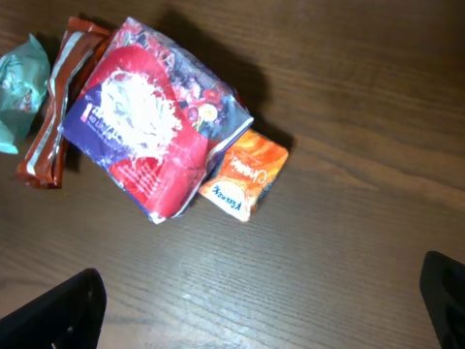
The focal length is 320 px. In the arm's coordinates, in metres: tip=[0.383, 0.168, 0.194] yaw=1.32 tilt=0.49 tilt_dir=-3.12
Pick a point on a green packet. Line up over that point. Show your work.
Green packet: at (7, 96)
Going straight down, the gripper lands at: (284, 219)
Gap right in the image ~ -0.265 m
Gap up in the image ~ 0.117 m
Image right, in the arm's axes = (cos(yaw), sin(yaw)) = (cos(1.32), sin(1.32)) = (0.248, 0.969)
Image up, in the arm's axes = (-sin(yaw), cos(yaw)) = (-0.969, 0.248)
Move = gap right * image right + gap up * image up = -0.265 * (0.248, 0.969) + 0.117 * (-0.969, 0.248) = (-0.179, -0.228) m
New position = tip + move = (0.383, 0.168) + (-0.179, -0.228) = (0.204, -0.060) m
Length of the move = sqrt((-0.179)**2 + (-0.228)**2) = 0.290 m
Already lined up (within 0.02 m)? 0.290 >= 0.02, so no
